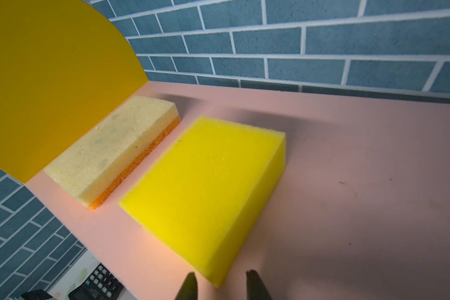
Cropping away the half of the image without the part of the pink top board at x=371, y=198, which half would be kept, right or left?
right
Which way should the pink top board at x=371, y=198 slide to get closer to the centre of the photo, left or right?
left
